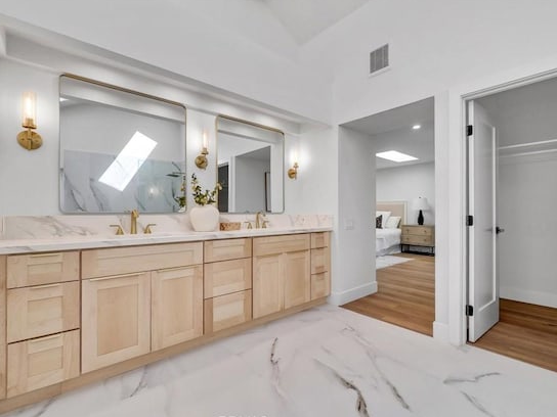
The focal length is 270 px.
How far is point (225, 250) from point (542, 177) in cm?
358

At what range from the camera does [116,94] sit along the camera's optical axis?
7.63ft

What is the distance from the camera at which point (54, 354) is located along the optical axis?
1.60m

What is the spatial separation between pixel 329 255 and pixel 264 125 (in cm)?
172

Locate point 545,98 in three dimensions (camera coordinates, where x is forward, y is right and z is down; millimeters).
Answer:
(2418, 2535, -1043)

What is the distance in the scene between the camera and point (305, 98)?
3002mm

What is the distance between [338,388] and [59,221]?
7.29 ft

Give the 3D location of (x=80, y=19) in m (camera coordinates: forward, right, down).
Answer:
(1.78, -1.22, -1.17)

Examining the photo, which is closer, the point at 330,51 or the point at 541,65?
the point at 541,65

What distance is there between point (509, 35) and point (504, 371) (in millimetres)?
2368

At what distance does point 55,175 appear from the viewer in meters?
2.07

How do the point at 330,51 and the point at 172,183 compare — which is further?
the point at 330,51

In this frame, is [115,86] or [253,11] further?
[253,11]

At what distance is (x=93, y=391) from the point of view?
5.57ft

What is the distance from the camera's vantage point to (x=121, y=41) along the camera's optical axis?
192cm

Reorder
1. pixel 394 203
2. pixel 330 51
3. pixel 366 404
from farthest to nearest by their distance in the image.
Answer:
pixel 394 203
pixel 330 51
pixel 366 404

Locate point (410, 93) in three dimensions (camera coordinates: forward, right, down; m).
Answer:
(2.48, 1.24, -1.08)

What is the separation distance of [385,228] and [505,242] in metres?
4.20

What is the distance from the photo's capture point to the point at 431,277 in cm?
427

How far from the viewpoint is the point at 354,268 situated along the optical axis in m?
3.33

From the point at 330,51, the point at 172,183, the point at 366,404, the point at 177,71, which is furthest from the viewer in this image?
the point at 330,51

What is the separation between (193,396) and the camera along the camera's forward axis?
63.6 inches

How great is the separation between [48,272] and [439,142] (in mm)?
2906
